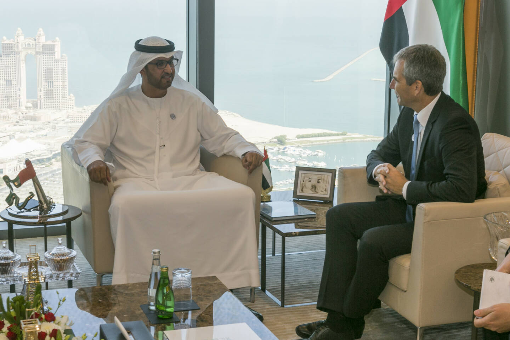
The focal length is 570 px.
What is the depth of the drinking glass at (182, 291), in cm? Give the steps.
Edges: (181, 267), (182, 310)
True size ≈ 15.9 cm
Size in the image = √((182 - 181)² + (310 - 267)²) = 43 px
Distance = focal length × true size / size in the image = 570 × 15.9 / 43 = 210.8 cm
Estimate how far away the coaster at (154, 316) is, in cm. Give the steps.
Edges: (141, 308), (179, 321)
True size ≈ 13.9 cm
Size in the image = √((179 - 141)² + (321 - 308)²) = 40 px
Distance = focal length × true size / size in the image = 570 × 13.9 / 40 = 198.1 cm
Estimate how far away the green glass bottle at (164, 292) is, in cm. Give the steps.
Edges: (164, 265), (164, 319)
True size ≈ 18.5 cm
Size in the image = 319 - 265 = 54 px
Distance = focal length × true size / size in the image = 570 × 18.5 / 54 = 195.3 cm
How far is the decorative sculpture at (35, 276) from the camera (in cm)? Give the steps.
Edges: (32, 244), (32, 301)
True size ≈ 19.6 cm
Size in the image = 301 - 244 = 57 px
Distance = focal length × true size / size in the image = 570 × 19.6 / 57 = 196.0 cm
